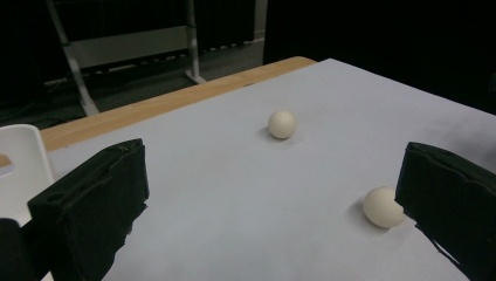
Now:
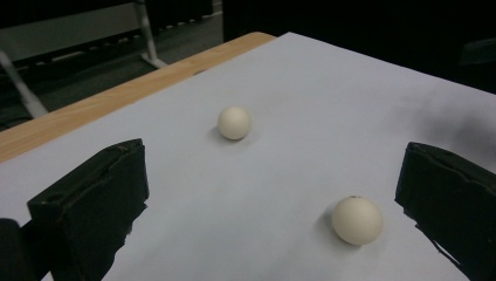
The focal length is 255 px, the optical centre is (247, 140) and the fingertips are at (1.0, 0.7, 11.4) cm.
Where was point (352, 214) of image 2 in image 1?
[382, 201]
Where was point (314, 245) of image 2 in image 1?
[347, 225]
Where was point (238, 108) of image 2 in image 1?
[286, 112]
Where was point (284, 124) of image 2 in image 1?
[324, 131]
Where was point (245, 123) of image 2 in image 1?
[292, 125]
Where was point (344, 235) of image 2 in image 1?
[374, 219]
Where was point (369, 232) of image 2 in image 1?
[396, 216]
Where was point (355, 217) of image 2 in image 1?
[384, 204]
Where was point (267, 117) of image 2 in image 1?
[309, 124]
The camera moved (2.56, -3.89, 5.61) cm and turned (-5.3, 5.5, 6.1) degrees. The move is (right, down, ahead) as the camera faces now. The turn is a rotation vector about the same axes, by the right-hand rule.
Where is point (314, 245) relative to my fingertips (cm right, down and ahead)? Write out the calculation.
Match in image 1: (347, 225)
Lens distortion: small
Without the rotation = (347, 225) rotated by (5.3, -5.5, -6.1) degrees = (324, 188)
Shift in y = 188 - 245 = -57 px
Pixels from centre = 188 - 140 = 48 px
Depth = (focal length * move down - pixels from centre * move ahead) / shift = (255 * (-3.89) - 48 * 5.61) / (-57) = (-991.95 - 269.28) / (-57) = -1261.23 / (-57) = 22.1 cm
Right of the camera = (x - centre x) * depth / focal length = (314 - 247) * 22.1 / 255 = 5.8 cm
Down from the camera = (y - centre y) * depth / focal length = (245 - 140) * 22.1 / 255 = 9.1 cm
Offset = (right, down, depth) - fingertips = (5.8, 9.1, 22.1) - (1.0, 0.7, 11.4) = (4.8, 8.4, 10.7) cm
Would closing now pinch that exact spot? no
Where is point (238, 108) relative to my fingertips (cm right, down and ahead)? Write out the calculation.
Match in image 1: (286, 112)
Lens distortion: small
Without the rotation = (286, 112) rotated by (5.3, -5.5, -6.1) degrees = (257, 85)
Shift in y = 85 - 108 = -23 px
Pixels from centre = 85 - 140 = -55 px
Depth = (focal length * move down - pixels from centre * move ahead) / shift = (255 * (-3.89) - (-55) * 5.61) / (-23) = (-991.95 - (-308.55)) / (-23) = -683.4 / (-23) = 29.7 cm
Right of the camera ~ -1.2 cm
Down from the camera ~ -3.8 cm
Offset = (right, down, depth) - fingertips = (-1.2, -3.8, 29.7) - (1.0, 0.7, 11.4) = (-2.2, -4.5, 18.3) cm
Would closing now pinch that exact spot? no
